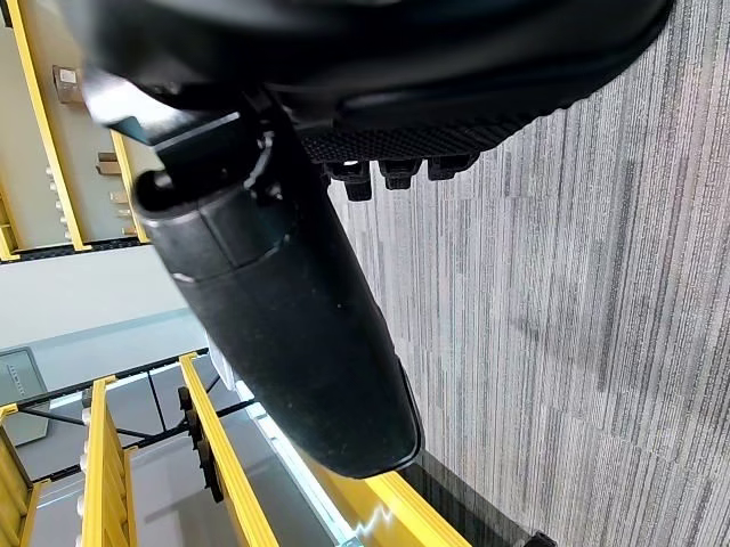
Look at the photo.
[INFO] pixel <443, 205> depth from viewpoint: 89.6 centimeters.
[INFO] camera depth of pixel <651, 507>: 59.4 centimeters.
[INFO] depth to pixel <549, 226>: 66.5 centimeters.
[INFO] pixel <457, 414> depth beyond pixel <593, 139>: 42.1 centimeters.
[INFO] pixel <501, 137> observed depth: 7.1 centimeters.
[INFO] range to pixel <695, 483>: 53.2 centimeters.
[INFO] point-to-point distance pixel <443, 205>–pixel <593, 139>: 36.8 centimeters.
